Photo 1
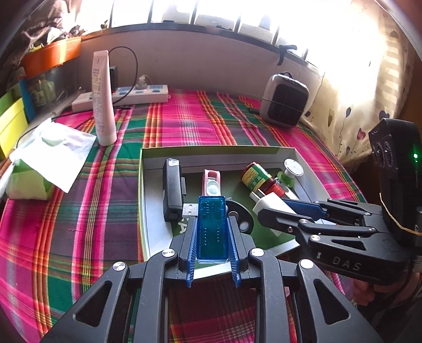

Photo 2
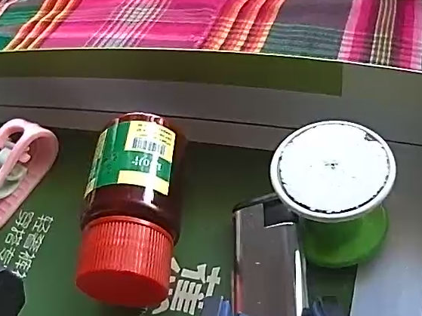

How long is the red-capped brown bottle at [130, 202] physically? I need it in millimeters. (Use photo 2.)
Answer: Roughly 60 mm at its longest.
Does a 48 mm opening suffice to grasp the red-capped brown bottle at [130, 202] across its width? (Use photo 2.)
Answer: Yes.
